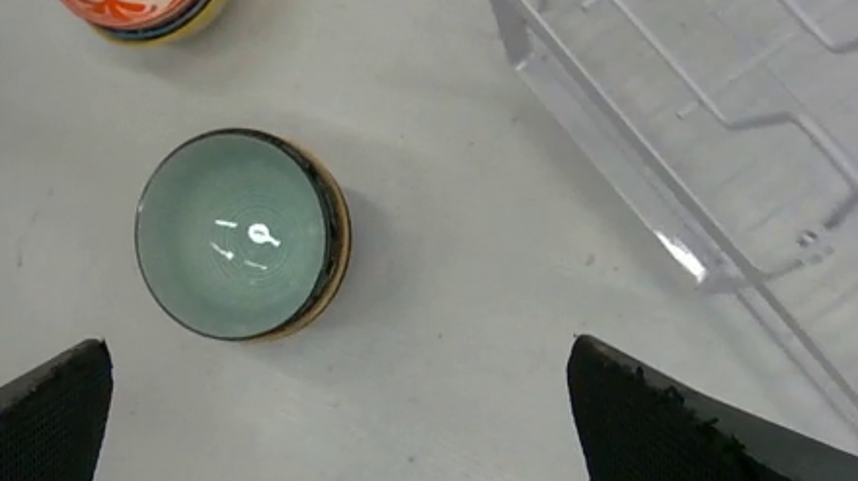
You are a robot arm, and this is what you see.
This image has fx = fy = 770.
Prompt: my fingertips and the green bowl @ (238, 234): how far apart?
Response: About 28.8 cm

Prompt: How far is the rack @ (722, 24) from the end of the gripper fingers?
Response: About 39.9 cm

